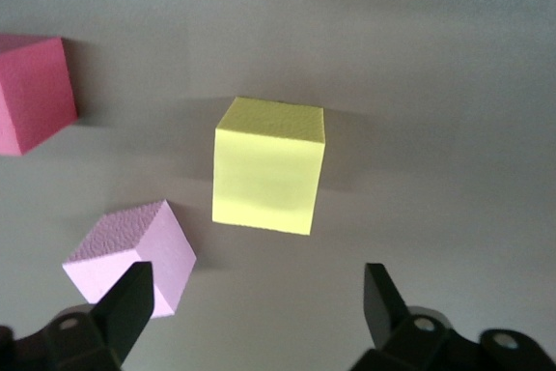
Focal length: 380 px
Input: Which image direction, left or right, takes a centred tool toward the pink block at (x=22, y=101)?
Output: Left
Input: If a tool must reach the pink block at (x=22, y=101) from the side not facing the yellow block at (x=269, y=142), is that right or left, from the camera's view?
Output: Left
